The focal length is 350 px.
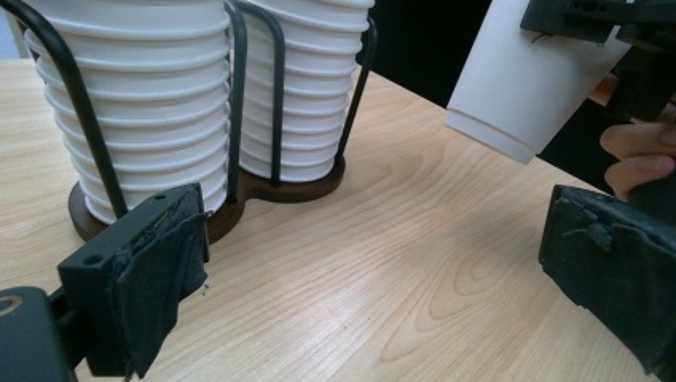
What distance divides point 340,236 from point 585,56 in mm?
176

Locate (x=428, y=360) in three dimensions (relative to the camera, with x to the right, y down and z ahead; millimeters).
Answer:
(49, 91, 184)

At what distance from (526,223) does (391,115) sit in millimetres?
210

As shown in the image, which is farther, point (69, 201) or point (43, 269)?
point (69, 201)

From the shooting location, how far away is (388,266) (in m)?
0.23

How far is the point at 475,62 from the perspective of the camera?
20.1 cm

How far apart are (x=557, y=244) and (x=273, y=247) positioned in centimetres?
17.3

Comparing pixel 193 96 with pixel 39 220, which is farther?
pixel 39 220

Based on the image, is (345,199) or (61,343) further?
(345,199)

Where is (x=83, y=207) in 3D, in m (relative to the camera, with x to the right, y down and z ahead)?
(-0.154, 0.011, 0.209)

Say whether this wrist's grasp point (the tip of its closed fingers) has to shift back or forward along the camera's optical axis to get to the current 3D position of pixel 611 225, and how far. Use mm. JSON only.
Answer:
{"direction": "back", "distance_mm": 40}

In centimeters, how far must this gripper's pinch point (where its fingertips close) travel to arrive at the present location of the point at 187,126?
11.1

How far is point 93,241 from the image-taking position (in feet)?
0.21

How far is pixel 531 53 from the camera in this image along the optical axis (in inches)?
7.08

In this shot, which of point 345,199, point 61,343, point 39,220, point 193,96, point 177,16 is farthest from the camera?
point 345,199

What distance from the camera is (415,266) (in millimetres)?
237

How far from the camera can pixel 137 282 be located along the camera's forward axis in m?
0.07

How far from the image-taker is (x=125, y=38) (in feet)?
0.44

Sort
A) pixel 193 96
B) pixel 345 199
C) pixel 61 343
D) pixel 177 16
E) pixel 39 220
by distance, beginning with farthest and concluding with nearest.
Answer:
pixel 345 199, pixel 39 220, pixel 193 96, pixel 177 16, pixel 61 343

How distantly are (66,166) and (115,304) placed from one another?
10.01 inches

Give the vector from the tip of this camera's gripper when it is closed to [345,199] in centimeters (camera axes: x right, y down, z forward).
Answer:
(-0.3, 0.1, 17.1)

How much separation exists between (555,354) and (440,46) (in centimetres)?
116.1

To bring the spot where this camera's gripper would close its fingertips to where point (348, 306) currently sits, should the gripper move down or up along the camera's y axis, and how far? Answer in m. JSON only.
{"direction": "down", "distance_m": 0.061}

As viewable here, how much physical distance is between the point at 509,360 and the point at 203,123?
0.21 meters

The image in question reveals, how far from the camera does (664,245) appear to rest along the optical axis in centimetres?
6.3

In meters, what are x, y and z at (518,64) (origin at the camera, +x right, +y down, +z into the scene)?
(0.098, -0.068, 0.184)

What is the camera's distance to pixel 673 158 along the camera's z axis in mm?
185
